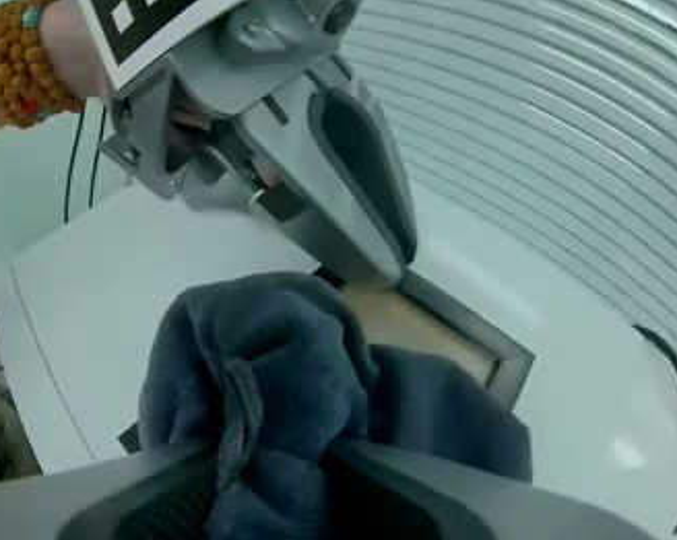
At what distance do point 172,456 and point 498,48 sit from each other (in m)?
0.442

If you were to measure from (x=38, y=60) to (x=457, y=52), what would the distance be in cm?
40.0

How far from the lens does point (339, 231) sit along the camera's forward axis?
4.82 inches

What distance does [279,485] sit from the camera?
0.252ft

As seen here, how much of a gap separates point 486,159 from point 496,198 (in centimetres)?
5.5

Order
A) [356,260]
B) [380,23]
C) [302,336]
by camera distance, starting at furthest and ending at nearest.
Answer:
[380,23]
[356,260]
[302,336]

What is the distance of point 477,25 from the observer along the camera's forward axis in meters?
0.295

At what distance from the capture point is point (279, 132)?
10.3 centimetres

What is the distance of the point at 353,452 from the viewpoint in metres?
0.088

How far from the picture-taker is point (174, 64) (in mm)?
75

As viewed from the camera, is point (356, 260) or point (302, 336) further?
point (356, 260)

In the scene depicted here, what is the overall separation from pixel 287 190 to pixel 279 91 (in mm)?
38

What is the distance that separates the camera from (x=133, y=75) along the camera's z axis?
3.12 inches

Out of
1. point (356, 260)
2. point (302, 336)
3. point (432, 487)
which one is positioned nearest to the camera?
point (432, 487)

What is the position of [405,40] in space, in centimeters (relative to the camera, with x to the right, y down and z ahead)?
(9.3, -28.9, 34.9)

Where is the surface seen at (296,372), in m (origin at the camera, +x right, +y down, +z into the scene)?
(-0.013, 0.032, 0.094)

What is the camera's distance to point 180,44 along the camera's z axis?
7.5 cm

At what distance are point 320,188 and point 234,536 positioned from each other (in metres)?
0.120

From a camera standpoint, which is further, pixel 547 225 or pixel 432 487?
pixel 547 225

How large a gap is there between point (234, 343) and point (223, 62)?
9.3 centimetres

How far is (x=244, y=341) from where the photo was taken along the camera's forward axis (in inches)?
3.79

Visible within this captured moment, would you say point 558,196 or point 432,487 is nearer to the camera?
point 432,487

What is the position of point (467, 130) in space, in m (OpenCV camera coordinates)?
(0.168, -0.178, 0.380)
